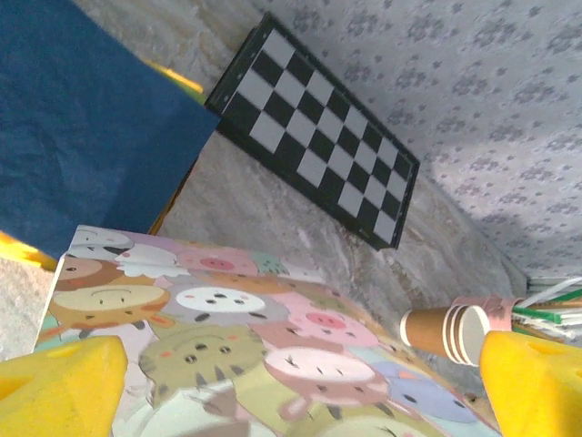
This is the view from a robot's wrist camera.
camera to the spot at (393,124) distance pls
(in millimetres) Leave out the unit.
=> 657
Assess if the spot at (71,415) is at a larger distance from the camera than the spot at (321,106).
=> Nope.
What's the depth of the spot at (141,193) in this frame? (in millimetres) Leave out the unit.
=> 338
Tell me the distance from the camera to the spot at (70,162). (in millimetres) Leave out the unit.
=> 309
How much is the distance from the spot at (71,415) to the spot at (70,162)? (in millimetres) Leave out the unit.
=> 294
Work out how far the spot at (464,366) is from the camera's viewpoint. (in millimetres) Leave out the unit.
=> 699
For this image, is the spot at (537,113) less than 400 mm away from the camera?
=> Nope.
